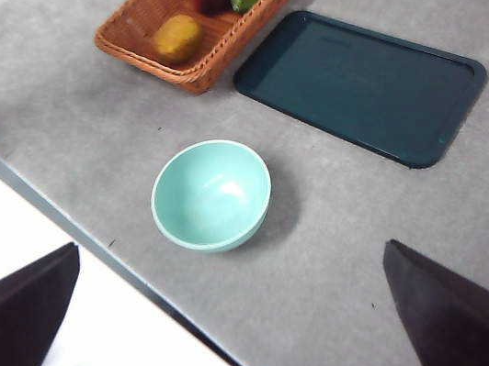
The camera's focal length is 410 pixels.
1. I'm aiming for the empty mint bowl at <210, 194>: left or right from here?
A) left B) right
A) left
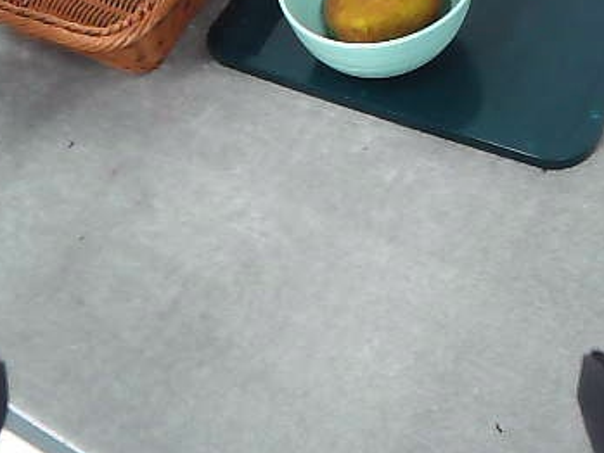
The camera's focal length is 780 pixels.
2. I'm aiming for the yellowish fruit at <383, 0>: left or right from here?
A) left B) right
B) right
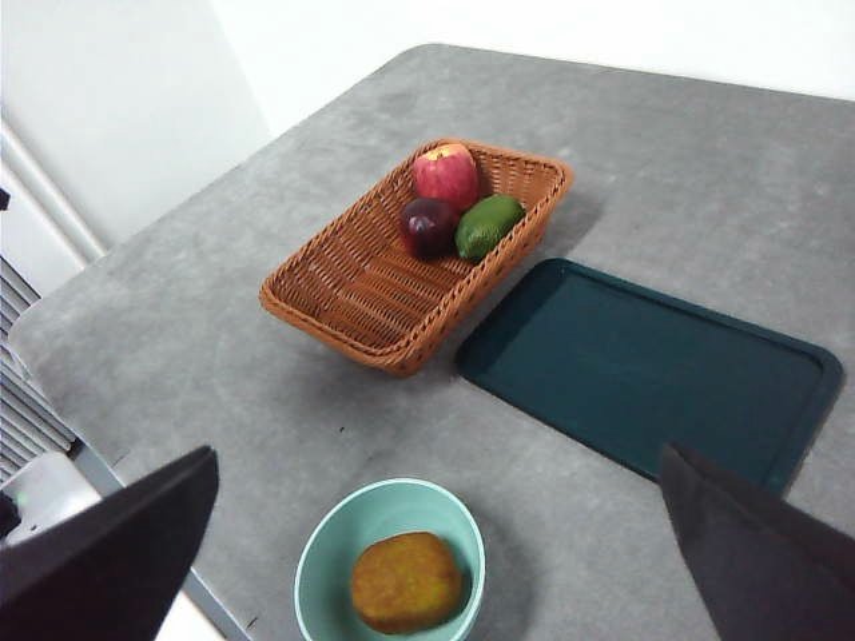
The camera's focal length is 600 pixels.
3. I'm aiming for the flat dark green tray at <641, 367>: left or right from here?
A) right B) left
A) right
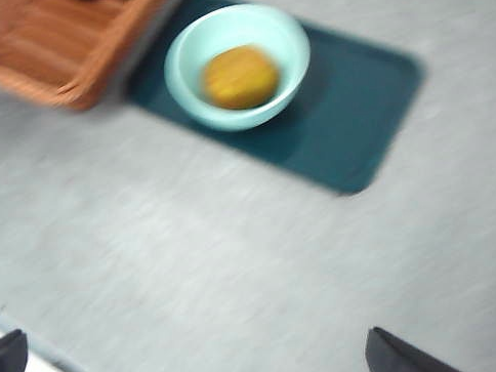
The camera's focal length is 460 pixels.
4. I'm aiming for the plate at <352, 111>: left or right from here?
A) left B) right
B) right
